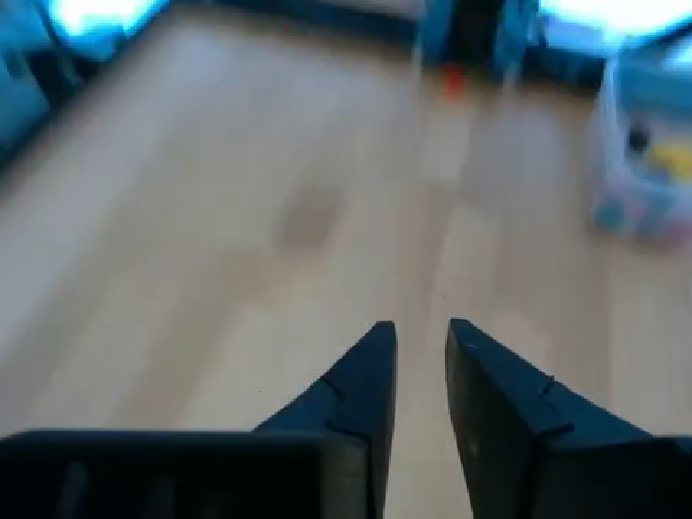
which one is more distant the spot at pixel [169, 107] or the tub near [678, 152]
spot at pixel [169, 107]
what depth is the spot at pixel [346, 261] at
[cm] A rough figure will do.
37
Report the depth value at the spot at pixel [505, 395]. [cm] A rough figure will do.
7
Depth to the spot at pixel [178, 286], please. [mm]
357
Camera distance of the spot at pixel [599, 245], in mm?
382
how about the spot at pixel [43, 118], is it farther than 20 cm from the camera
Yep.
